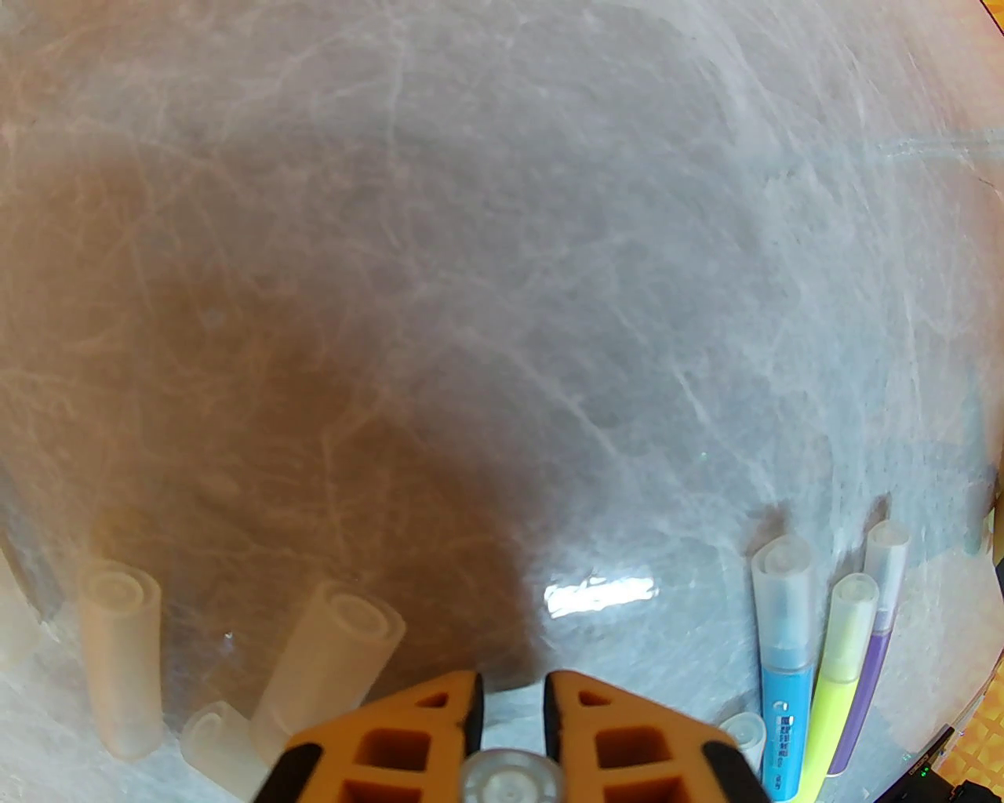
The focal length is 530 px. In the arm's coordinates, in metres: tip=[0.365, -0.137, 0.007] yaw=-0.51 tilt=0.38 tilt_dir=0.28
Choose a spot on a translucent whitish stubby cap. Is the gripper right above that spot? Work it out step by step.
Translucent whitish stubby cap: pixel (347, 634)
Spot straight below the gripper: (471, 664)
Error right in the picture ≈ -0.022 m
Error up in the picture ≈ 0.011 m
Picture right, in the arm's axes = (cos(yaw), sin(yaw)) = (cos(-0.51), sin(-0.51)) = (0.873, -0.488)
Picture up, in the arm's axes = (-sin(yaw), cos(yaw)) = (0.488, 0.873)
Move = error right · picture right + error up · picture up = -0.022 · (0.873, -0.488) + 0.011 · (0.488, 0.873) = (-0.014, 0.020) m
Target = tip + move = (0.365, -0.137) + (-0.014, 0.020) = (0.351, -0.117) m
Length of the move = √((-0.014)² + 0.020²) = 0.024 m
Lined up (within 0.02 m)? 0.024 ≥ 0.02, so no
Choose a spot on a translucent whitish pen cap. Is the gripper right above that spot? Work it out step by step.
Translucent whitish pen cap: pixel (782, 567)
Spot straight below the gripper: (471, 664)
Error right in the picture ≈ 0.070 m
Error up in the picture ≈ 0.012 m
Picture right, in the arm's axes = (cos(yaw), sin(yaw)) = (cos(-0.51), sin(-0.51)) = (0.873, -0.488)
Picture up, in the arm's axes = (-sin(yaw), cos(yaw)) = (0.488, 0.873)
Move = error right · picture right + error up · picture up = 0.070 · (0.873, -0.488) + 0.012 · (0.488, 0.873) = (0.067, -0.024) m
Target = tip + move = (0.365, -0.137) + (0.067, -0.024) = (0.432, -0.161) m
Length of the move = √(0.067² + (-0.024)²) = 0.071 m
Lined up (within 0.02 m)? 0.071 ≥ 0.02, so no
